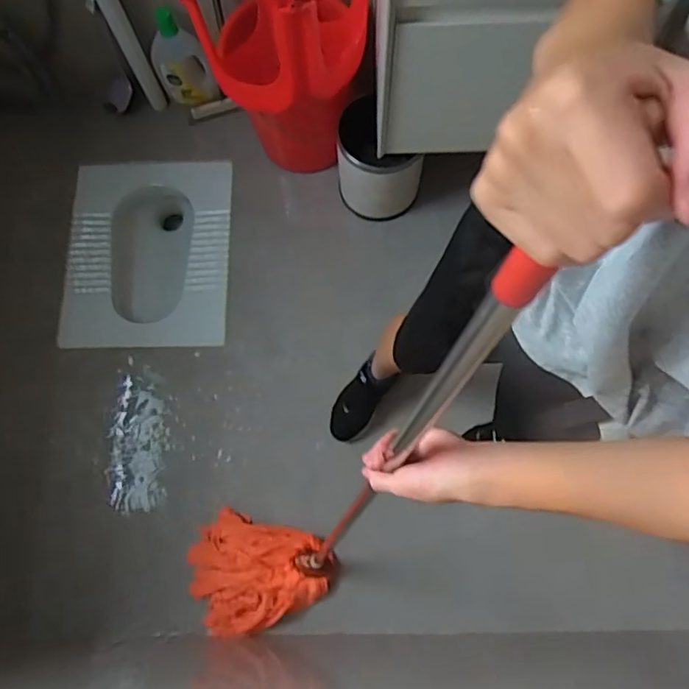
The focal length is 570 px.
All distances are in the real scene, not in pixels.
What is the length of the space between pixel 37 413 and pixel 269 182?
2.996ft

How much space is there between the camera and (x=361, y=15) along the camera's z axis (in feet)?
4.193

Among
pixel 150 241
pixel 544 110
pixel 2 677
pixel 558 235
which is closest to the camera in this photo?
pixel 544 110

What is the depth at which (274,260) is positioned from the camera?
1605mm

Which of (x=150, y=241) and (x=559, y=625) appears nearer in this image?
(x=559, y=625)

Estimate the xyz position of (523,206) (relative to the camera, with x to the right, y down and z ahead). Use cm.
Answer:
(7.6, -5.8, 23.9)

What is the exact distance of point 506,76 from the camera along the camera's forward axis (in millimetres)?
1064

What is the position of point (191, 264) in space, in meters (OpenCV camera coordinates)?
(-0.434, -0.227, 1.607)

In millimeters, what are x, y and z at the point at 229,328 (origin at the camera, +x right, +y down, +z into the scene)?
(-315, -43, 1546)

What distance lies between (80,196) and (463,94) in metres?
1.091

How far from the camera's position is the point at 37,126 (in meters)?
1.692

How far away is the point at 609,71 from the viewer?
0.203m

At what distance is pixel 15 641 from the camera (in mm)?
1296

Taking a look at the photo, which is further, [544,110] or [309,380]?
[309,380]

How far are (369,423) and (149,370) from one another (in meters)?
0.600

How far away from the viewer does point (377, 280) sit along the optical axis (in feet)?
5.169

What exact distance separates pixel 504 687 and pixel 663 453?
836mm

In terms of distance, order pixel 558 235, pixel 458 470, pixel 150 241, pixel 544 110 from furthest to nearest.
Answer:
pixel 150 241
pixel 458 470
pixel 558 235
pixel 544 110

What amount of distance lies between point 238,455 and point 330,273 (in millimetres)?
554

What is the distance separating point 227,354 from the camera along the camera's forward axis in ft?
5.021

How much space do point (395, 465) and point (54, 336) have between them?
1.260 metres

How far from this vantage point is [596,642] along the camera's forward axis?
4.124 feet

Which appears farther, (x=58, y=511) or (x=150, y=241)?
(x=150, y=241)
